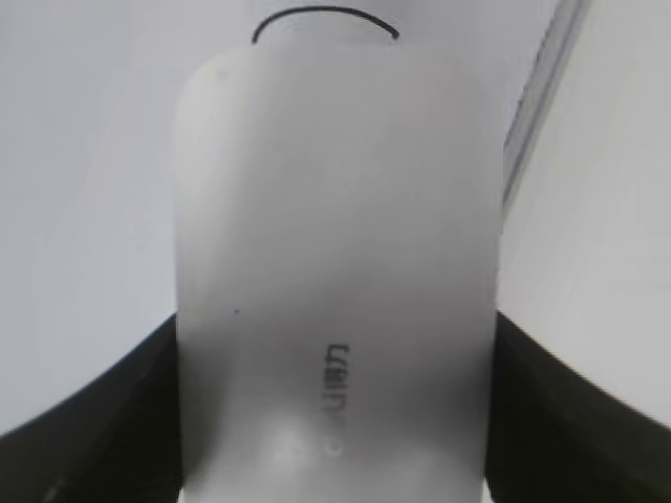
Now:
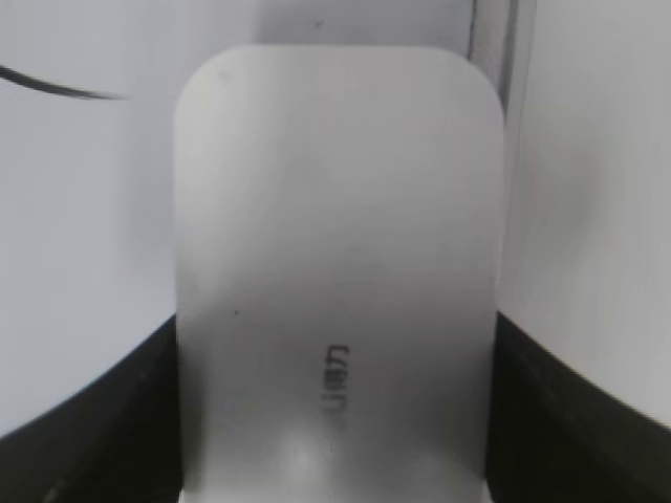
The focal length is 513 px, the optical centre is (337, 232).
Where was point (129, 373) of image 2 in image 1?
on the gripper
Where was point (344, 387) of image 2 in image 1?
moved
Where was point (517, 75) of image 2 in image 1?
[545, 180]
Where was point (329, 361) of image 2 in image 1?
moved
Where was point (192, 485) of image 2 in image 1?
moved
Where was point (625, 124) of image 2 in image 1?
[591, 219]
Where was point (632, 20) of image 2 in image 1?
[608, 168]
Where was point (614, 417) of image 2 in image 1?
on the gripper
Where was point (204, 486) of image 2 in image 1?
moved
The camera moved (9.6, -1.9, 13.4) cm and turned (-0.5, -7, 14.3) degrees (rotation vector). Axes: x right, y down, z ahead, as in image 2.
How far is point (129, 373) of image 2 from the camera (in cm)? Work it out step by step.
Match in image 1: it moves with the camera, so can't triangulate
Depth by eye ≈ 8.8 cm
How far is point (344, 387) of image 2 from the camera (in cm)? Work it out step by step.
Match in image 1: it moved, so can't triangulate
Depth by eye ≈ 9.4 cm
